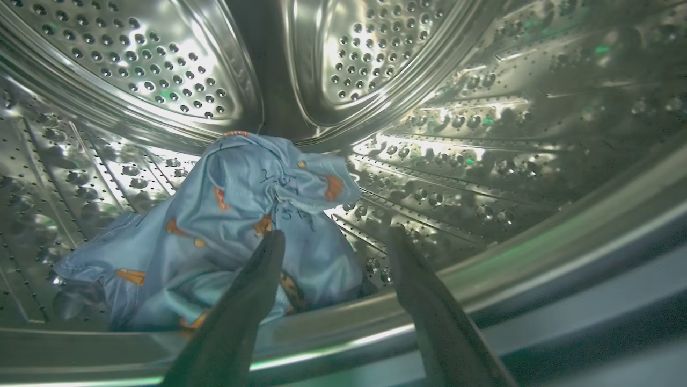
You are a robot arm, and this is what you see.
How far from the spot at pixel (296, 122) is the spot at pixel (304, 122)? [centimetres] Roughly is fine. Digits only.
1

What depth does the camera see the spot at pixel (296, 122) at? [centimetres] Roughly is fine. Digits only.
33

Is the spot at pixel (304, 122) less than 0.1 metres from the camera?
no

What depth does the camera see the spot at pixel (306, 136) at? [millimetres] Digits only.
344

